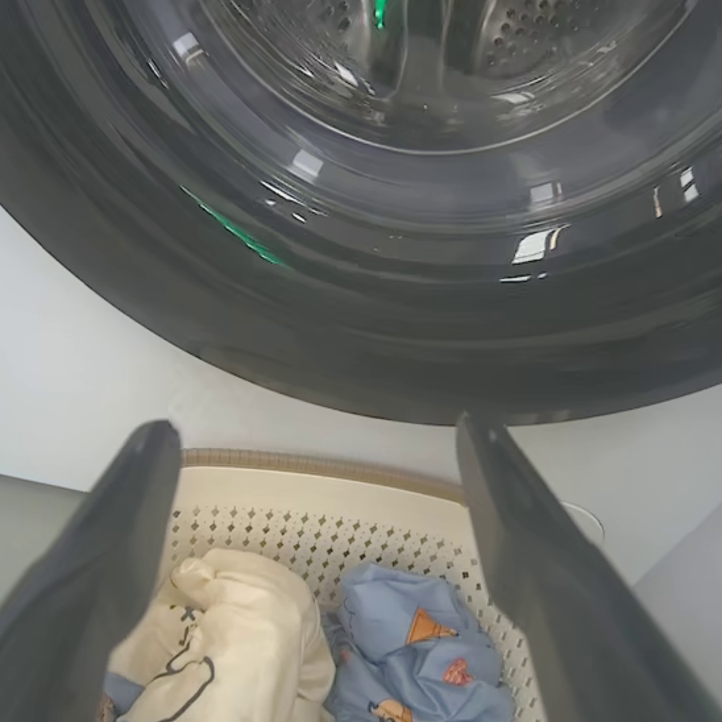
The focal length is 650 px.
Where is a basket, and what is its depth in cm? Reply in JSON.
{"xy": [328, 518], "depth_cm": 45.7}
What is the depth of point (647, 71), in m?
0.299
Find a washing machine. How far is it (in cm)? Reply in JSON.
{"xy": [328, 149], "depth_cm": 33.5}
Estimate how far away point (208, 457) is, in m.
0.419
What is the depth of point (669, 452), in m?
0.420
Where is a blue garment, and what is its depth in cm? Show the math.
Position in the image: (422, 702)
Edge pixels: (333, 686), (498, 684)
Size in pixels = √((498 − 333)² + (686 − 684)²) = 165 px
Physical size ≈ 10.5 cm
Depth = focal length × physical size / size in pixels = 650 × 10.5 / 165 = 41.4 cm
